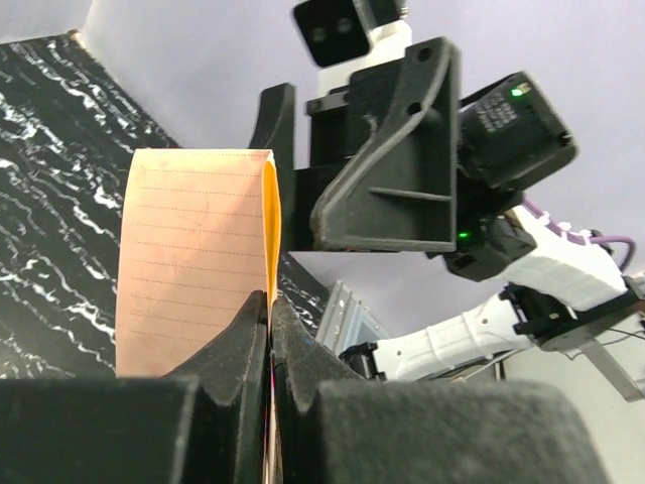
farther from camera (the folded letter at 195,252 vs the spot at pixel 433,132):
the spot at pixel 433,132
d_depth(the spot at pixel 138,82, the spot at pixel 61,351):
35.0cm
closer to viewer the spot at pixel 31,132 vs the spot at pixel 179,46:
the spot at pixel 31,132
